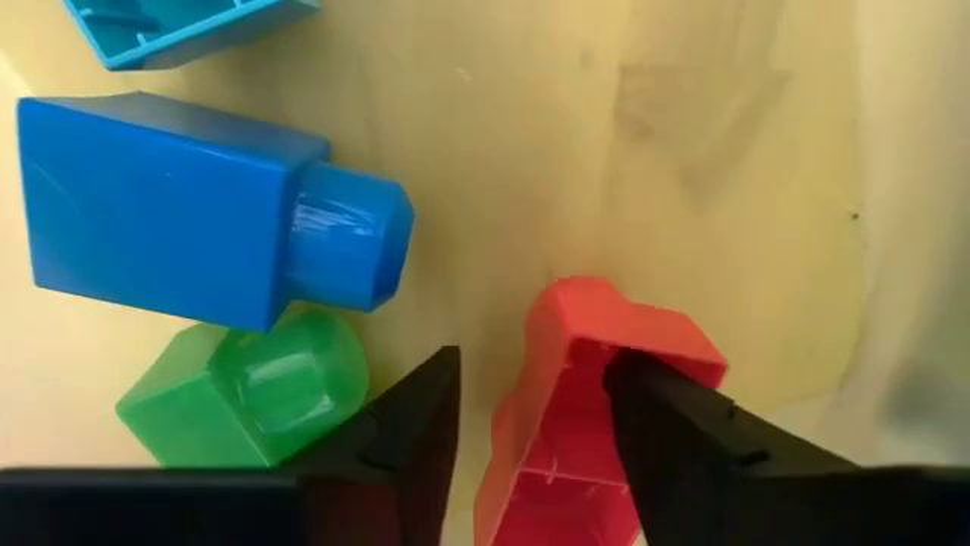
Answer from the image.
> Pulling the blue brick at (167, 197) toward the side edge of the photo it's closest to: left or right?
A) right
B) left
B)
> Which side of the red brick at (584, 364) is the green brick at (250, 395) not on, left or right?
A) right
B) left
A)
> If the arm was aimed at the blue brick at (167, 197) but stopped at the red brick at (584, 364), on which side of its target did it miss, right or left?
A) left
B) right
B)
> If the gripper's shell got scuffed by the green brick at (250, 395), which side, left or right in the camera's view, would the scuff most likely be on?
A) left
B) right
A)
